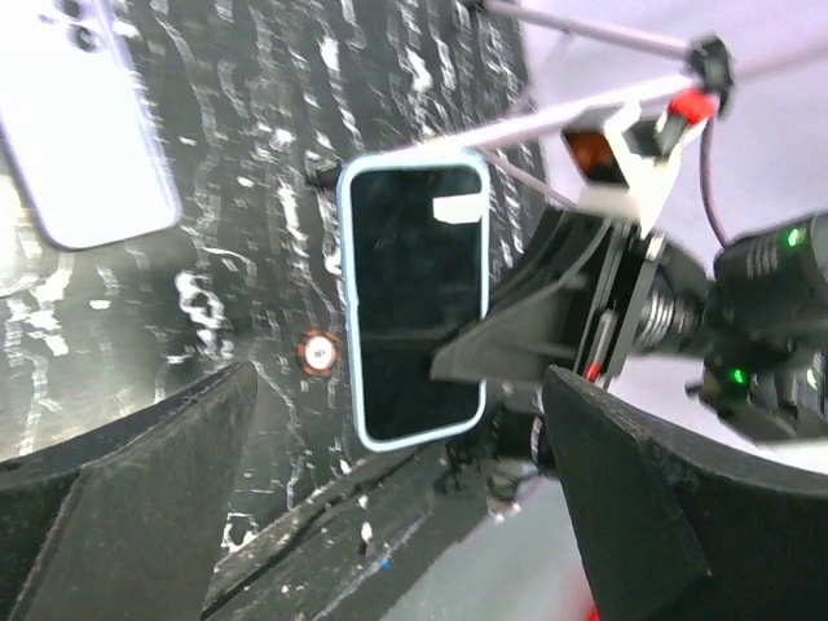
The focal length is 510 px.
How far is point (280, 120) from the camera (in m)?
0.405
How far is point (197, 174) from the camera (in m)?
0.352
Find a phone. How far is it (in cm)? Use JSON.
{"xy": [412, 207], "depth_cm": 24.0}
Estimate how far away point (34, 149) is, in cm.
27.9
